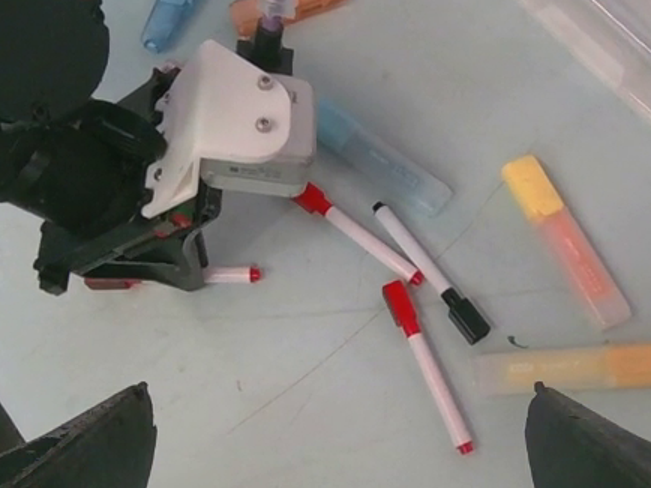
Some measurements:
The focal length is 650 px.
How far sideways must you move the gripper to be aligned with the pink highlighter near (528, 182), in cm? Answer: 11.2 cm to the right
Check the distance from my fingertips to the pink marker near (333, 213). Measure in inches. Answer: 10.2 in
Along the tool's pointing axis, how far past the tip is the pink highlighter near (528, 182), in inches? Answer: 9.0 in
